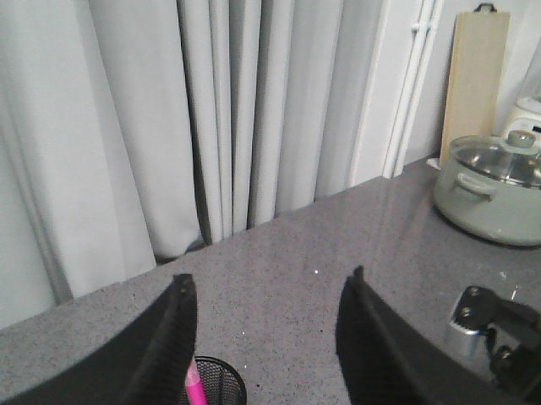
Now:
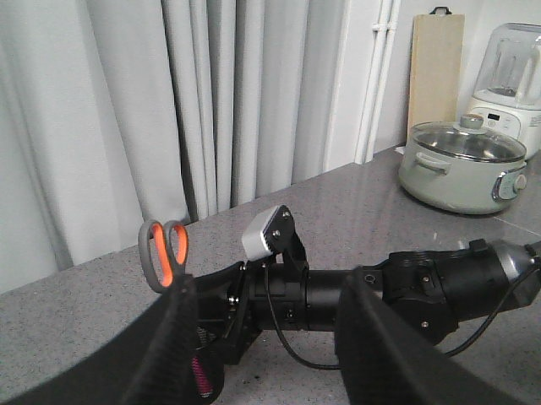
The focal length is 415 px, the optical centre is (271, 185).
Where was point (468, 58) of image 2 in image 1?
[510, 61]
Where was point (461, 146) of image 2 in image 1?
[506, 166]
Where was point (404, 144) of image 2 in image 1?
[437, 156]
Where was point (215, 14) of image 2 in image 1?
[238, 12]
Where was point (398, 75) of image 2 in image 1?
[435, 79]
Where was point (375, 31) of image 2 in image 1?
[414, 31]
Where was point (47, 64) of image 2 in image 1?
[38, 71]
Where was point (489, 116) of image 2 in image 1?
[533, 128]
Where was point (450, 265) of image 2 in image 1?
moved
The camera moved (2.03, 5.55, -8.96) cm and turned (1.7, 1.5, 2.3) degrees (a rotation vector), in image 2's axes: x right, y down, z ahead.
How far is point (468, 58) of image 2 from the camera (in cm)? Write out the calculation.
Same point in image 1: (510, 61)
Lens distortion: small
With the camera's turn undone = (510, 61) rotated by (-1.7, -1.5, -2.3) degrees = (489, 67)
Disparity in x = 489 - 468 = 21 px
Pixels from centre = 489 - 271 = 218 px
Depth = (focal length * move right - pixels from centre * move ahead) / disparity = (415 * 2.03 - 218 * (-8.96)) / 21 = (842.45 - (-1953.28)) / 21 = 2795.73 / 21 = 133.1 cm
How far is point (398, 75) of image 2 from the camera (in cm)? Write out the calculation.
Same point in image 1: (435, 79)
Lens distortion: small
With the camera's turn undone = (435, 79) rotated by (-1.7, -1.5, -2.3) degrees = (417, 87)
Disparity in x = 417 - 398 = 19 px
Pixels from centre = 417 - 271 = 146 px
Depth = (focal length * move right - pixels from centre * move ahead) / disparity = (415 * 2.03 - 146 * (-8.96)) / 19 = (842.45 - (-1308.16)) / 19 = 2150.61 / 19 = 113.2 cm
